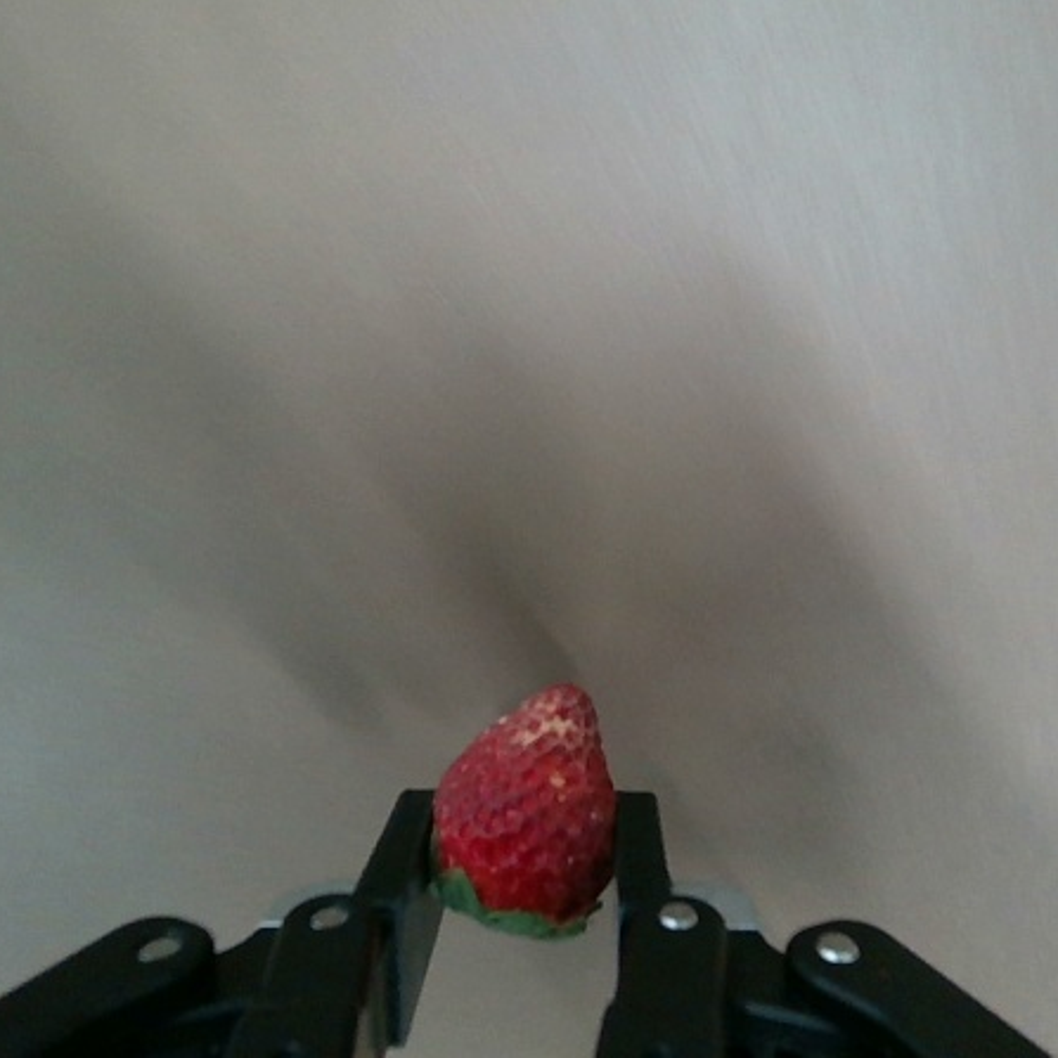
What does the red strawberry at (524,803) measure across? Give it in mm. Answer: 28 mm
